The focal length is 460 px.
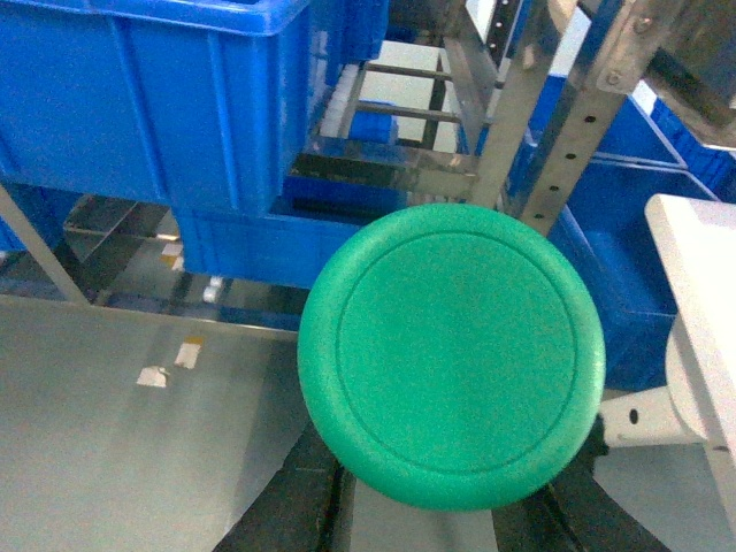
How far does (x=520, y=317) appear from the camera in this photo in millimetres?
67

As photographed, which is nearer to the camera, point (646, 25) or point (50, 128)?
point (50, 128)

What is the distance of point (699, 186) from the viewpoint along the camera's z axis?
0.934 meters

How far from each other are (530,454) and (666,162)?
1.197m

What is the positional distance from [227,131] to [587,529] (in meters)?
0.352

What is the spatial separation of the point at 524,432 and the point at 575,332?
0.62 inches

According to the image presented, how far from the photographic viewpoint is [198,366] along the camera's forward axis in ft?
3.604

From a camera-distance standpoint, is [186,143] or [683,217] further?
[683,217]

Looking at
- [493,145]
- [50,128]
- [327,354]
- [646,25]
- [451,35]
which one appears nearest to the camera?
[327,354]

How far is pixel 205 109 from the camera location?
0.340 m

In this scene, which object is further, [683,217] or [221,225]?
[221,225]

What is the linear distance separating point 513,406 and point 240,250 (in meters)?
0.868

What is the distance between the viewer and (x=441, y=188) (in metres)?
0.564

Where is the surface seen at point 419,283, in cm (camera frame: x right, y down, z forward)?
(0.6, 0.0, 6.7)

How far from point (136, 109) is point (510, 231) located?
357 millimetres

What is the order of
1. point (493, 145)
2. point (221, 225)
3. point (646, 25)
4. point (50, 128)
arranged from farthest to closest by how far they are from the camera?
point (221, 225), point (493, 145), point (646, 25), point (50, 128)

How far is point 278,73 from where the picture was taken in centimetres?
34.5

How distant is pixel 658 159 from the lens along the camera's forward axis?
3.475 feet

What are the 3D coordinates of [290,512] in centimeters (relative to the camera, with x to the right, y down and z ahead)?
(-1.2, 3.0, 6.2)

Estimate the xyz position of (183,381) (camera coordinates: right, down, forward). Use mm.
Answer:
(-451, 222, 1070)

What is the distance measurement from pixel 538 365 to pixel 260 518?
0.144 ft

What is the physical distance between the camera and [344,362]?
0.063 meters

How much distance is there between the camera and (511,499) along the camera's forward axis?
6.4 centimetres
